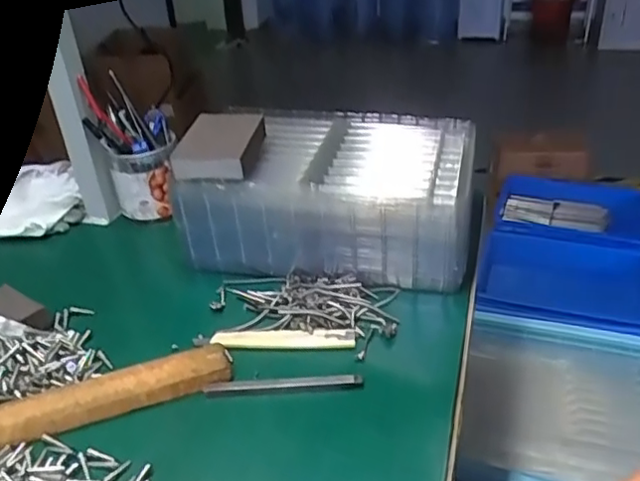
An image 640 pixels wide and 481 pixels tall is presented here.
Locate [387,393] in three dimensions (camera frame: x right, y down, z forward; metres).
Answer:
(0.052, 0.118, 0.471)

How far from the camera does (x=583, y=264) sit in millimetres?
1580

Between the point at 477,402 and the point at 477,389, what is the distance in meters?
0.02

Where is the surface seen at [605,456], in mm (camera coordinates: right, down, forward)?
(339, 257, 723)

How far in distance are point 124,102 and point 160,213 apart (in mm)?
125

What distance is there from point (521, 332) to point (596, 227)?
3.121 ft

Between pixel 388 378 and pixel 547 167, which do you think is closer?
pixel 388 378

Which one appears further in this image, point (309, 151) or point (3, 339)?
point (309, 151)

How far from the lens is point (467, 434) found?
75.1cm

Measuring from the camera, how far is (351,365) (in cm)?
49.7

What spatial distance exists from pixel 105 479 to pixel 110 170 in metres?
0.35

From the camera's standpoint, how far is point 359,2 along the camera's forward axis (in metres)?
2.37

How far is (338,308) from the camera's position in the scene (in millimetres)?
541

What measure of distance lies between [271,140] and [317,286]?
162 mm

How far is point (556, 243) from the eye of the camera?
5.231 feet

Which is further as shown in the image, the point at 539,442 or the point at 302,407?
the point at 539,442

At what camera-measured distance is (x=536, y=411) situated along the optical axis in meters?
0.78

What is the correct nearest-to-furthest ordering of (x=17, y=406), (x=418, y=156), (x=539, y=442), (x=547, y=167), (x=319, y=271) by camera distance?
(x=17, y=406), (x=319, y=271), (x=418, y=156), (x=539, y=442), (x=547, y=167)

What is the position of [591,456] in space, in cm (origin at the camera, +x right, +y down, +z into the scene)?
(32.5, 25.8, 72.7)

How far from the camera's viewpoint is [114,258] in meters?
0.72

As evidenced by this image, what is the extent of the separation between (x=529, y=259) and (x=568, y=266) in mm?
107

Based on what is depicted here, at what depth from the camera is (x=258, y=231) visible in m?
0.56

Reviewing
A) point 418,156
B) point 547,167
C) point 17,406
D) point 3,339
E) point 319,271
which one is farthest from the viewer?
point 547,167
